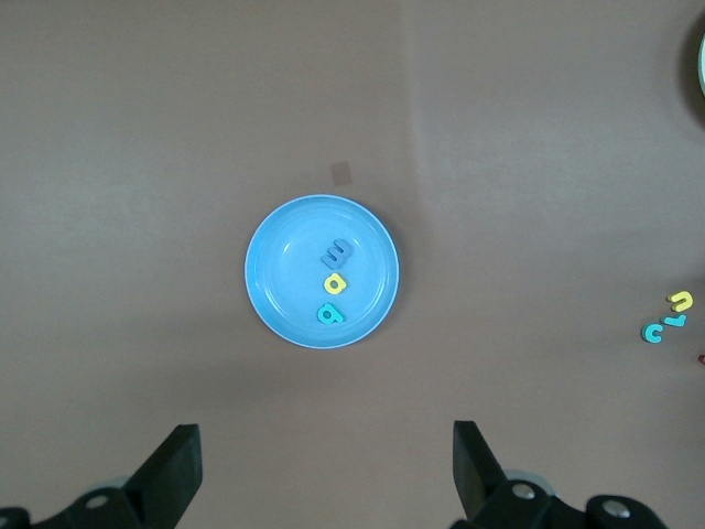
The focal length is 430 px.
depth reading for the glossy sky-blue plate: 56.9 cm
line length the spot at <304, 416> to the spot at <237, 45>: 50.3 cm
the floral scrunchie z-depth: Not in the image
